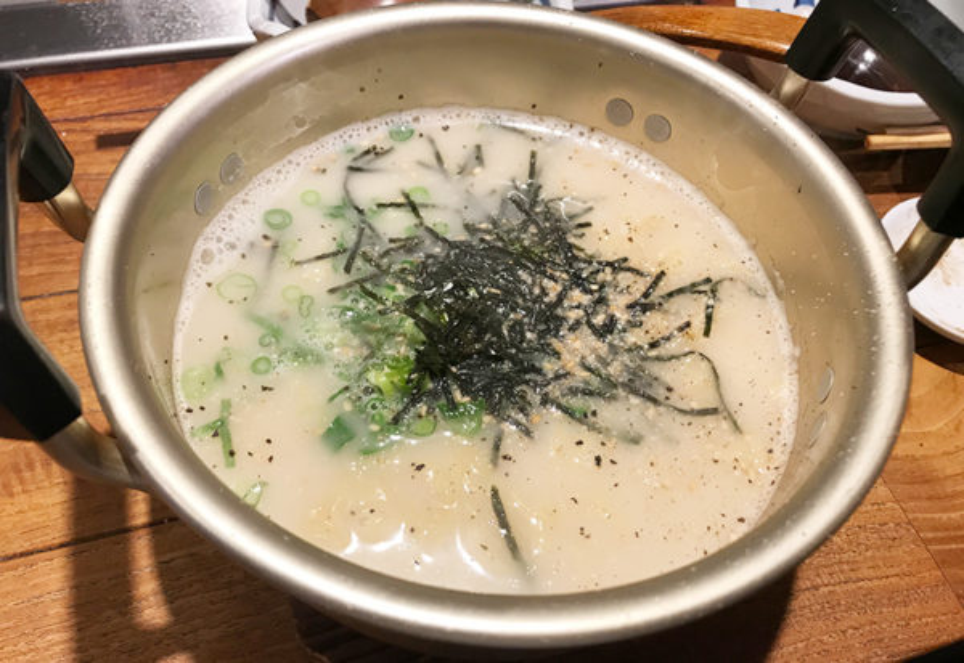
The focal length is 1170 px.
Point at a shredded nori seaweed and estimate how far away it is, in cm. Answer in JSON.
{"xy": [521, 307], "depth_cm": 38.4}
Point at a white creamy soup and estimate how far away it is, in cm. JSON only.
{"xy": [487, 355], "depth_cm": 37.0}
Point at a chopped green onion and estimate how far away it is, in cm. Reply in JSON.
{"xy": [227, 432], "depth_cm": 35.7}
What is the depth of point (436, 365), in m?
0.363
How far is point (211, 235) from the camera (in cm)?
39.9
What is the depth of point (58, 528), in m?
0.382
